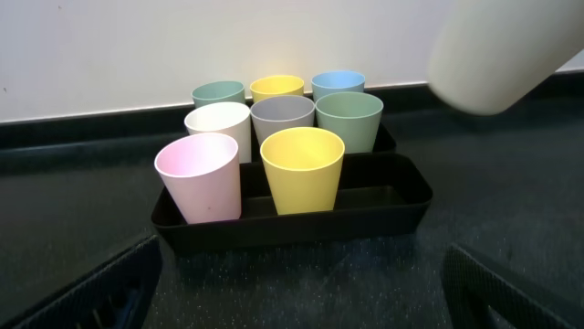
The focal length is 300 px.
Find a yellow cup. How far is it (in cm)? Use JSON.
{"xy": [303, 150], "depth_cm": 33.1}
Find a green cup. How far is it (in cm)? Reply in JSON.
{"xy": [349, 110], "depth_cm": 41.0}
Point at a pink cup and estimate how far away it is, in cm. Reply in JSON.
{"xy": [197, 160], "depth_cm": 32.5}
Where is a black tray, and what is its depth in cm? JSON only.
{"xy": [384, 196], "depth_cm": 36.2}
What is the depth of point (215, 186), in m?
0.28
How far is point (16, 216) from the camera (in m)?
0.39
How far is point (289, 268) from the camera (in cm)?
28.7
